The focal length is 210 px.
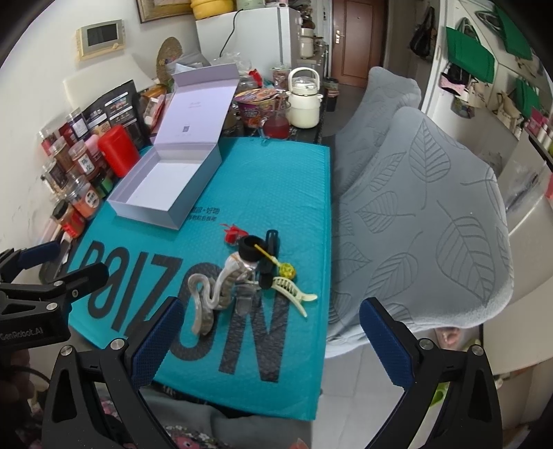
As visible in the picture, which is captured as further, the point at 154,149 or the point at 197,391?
the point at 154,149

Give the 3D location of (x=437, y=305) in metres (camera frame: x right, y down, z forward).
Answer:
(0.230, 0.098, 0.218)

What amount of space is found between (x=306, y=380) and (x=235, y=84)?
2.210 feet

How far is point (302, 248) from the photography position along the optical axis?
14.32 inches

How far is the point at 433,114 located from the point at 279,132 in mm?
1738

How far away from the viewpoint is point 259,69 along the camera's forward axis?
2.903ft

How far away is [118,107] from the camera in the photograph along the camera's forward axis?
0.454 meters

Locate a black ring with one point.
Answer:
(252, 249)

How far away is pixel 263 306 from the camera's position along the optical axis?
31.4cm

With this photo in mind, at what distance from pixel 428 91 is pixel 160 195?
6.611 ft

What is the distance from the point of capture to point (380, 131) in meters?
0.564

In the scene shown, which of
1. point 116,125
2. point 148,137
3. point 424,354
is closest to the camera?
point 424,354

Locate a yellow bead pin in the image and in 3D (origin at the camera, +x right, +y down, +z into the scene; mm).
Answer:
(283,268), at (18, 50, 322)

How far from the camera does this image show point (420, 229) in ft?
0.974

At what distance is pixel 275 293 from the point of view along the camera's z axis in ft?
1.067

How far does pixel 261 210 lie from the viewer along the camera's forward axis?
418 millimetres

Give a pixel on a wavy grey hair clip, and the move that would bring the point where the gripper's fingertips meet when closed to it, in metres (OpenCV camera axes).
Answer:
(207, 301), offset (-0.091, 0.056, 0.152)

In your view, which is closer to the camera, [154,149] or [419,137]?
[419,137]

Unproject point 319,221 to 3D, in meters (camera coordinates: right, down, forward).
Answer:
(0.090, -0.027, 0.391)

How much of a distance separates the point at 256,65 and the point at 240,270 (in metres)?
1.118

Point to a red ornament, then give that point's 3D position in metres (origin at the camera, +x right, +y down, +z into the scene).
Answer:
(232,233), at (-0.068, -0.004, 0.368)

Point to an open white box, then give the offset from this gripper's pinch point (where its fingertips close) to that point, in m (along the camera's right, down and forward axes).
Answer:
[162,187], offset (-0.280, -0.161, 0.356)
